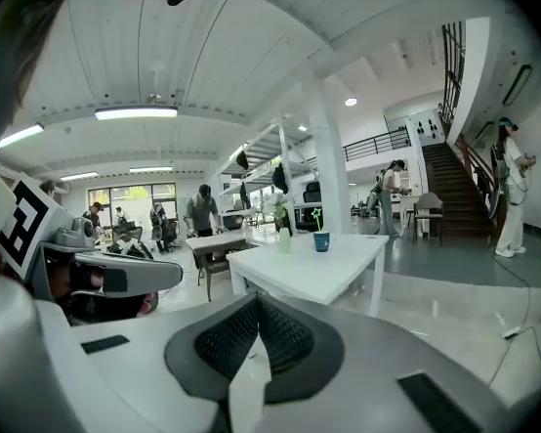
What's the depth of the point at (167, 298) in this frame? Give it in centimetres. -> 180.4 centimetres
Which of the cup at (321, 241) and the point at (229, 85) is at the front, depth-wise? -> The cup at (321, 241)
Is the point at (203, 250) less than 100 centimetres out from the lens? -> Nope
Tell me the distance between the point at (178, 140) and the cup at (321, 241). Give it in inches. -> 173.0 inches
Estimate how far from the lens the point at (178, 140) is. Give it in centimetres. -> 331.5 centimetres
